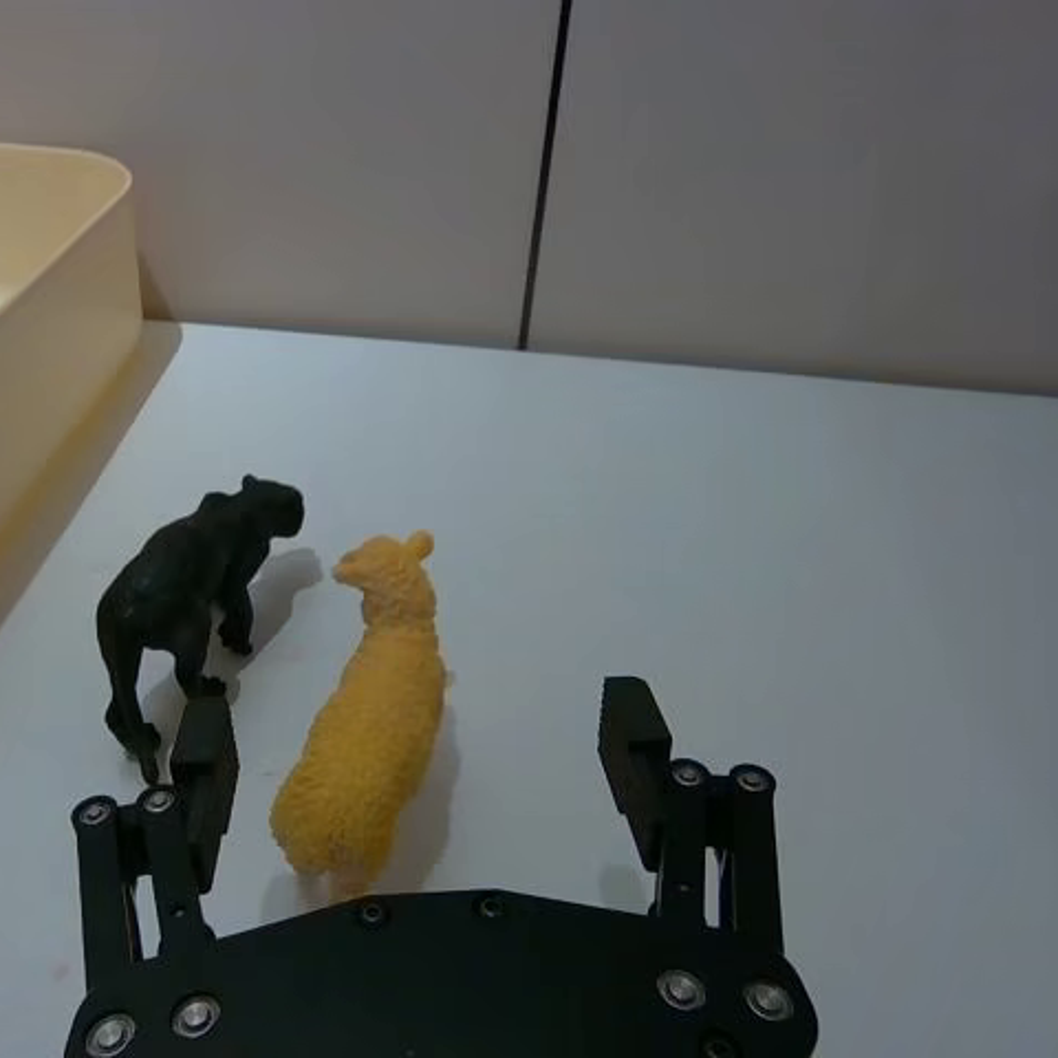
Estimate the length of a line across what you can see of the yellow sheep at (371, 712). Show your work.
Real size ≈ 2.7 cm
Endpoints: (326, 701), (437, 730)
Size in the image = √((437 − 326)² + (730 − 701)²) = 115 px
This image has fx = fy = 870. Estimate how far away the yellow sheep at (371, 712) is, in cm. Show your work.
Distance = focal length × real size / size in the image = 870 × 2.7 / 115 = 20.4 cm
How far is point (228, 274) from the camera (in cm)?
44.3
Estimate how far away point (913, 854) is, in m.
0.24
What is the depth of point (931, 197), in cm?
39.4
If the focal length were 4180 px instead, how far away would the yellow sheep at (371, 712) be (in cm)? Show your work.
Distance = focal length × real size / size in the image = 4180 × 2.7 / 115 = 98.1 cm
